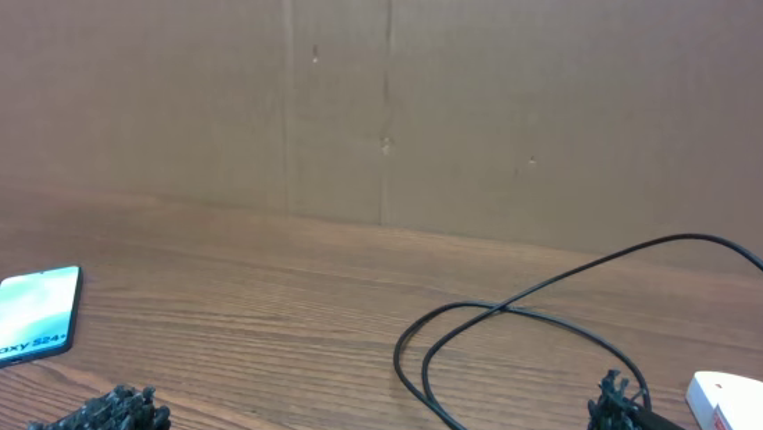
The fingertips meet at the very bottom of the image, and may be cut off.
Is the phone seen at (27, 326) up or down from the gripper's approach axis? down
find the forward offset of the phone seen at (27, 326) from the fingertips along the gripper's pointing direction ~10.5 in
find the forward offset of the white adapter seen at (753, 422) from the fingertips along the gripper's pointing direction ~6.0 in
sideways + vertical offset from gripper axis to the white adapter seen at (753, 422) 9.9 in right, 6.2 in down
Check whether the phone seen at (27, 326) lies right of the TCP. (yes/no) no
